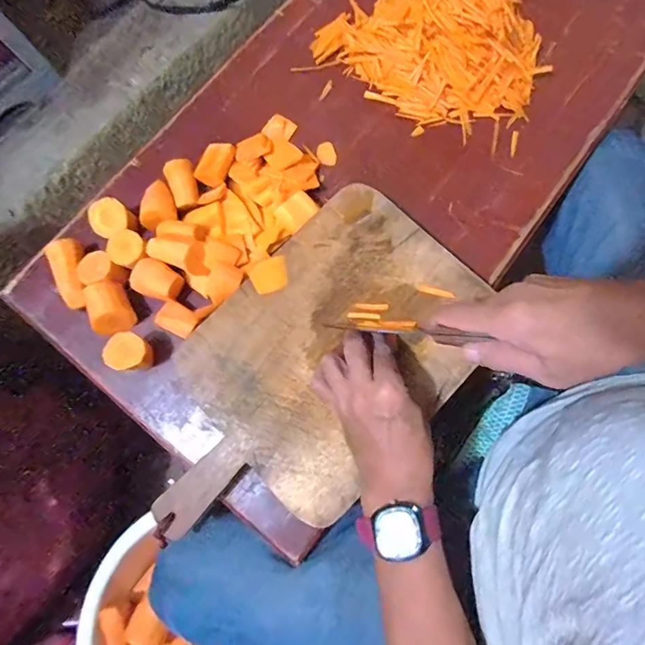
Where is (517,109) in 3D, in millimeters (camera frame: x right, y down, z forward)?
(242, -263, 480)

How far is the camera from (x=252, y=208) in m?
0.48

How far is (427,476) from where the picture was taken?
0.36 m

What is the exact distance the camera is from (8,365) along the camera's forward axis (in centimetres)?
64.9

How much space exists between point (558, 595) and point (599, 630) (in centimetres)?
4.0

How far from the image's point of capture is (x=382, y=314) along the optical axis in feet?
1.42

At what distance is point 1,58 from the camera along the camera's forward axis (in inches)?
22.07

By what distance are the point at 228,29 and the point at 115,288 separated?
0.49m

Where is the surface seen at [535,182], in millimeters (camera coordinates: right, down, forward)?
(257, -169, 475)

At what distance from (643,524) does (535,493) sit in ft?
0.28

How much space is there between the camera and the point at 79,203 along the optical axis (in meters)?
0.65

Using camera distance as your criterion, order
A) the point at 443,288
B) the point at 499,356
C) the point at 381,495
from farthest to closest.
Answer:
the point at 443,288 > the point at 381,495 > the point at 499,356

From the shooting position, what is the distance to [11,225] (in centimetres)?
62.1

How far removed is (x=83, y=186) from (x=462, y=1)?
1.918 feet

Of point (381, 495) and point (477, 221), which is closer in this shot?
point (381, 495)

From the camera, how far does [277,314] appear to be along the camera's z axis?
0.45m

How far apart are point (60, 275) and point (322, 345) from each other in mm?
299

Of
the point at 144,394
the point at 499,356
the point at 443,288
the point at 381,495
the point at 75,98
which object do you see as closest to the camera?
the point at 499,356

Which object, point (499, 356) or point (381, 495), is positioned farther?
point (381, 495)

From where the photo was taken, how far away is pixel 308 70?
52.3 cm

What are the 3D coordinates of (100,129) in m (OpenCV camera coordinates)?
(-0.335, -0.296, 0.632)

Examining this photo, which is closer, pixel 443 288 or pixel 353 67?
pixel 443 288

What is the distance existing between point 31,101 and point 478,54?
61.3cm
